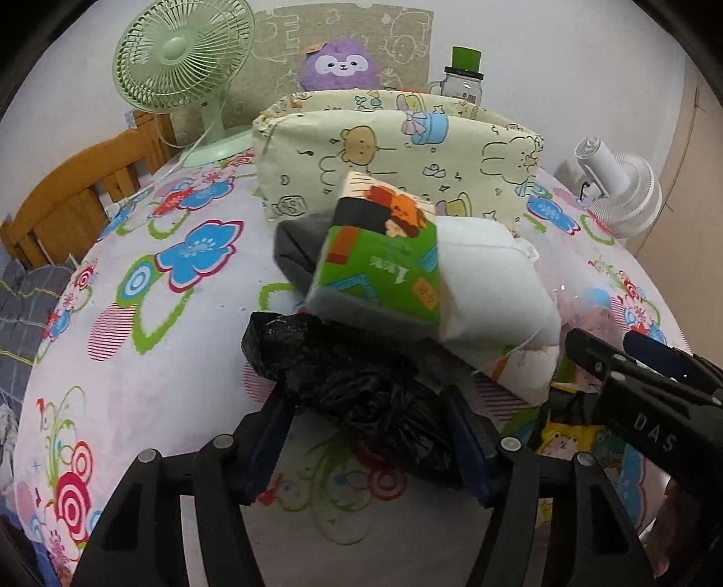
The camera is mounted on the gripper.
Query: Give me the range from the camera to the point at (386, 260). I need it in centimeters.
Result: 10.6 centimeters.
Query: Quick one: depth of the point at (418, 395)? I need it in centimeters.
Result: 10.0 centimeters.
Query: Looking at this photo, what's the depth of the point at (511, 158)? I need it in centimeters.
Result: 14.9 centimeters.
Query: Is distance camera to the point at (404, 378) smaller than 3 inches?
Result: No.
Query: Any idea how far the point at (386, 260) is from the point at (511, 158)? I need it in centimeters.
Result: 13.4 centimeters.
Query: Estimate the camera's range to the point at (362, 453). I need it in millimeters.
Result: 115 millimeters.
